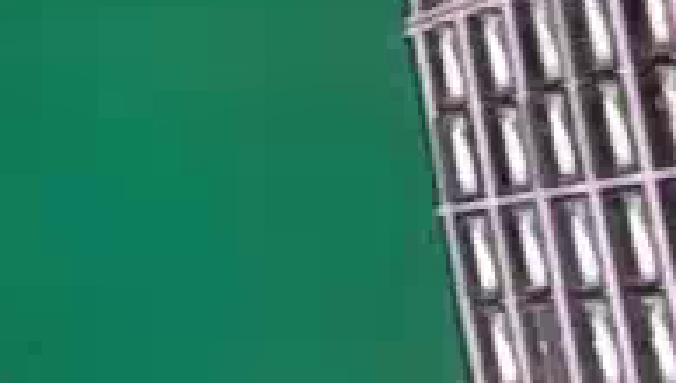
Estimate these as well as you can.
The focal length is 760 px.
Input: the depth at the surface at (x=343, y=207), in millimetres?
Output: 547 millimetres
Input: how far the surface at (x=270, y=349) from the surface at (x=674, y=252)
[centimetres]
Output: 29.5 centimetres
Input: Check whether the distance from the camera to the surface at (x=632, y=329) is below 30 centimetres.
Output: no
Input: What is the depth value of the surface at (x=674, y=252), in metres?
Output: 0.538 metres
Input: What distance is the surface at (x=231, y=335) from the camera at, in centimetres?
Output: 44.5 centimetres
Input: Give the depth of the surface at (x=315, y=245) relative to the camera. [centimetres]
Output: 51.7 centimetres
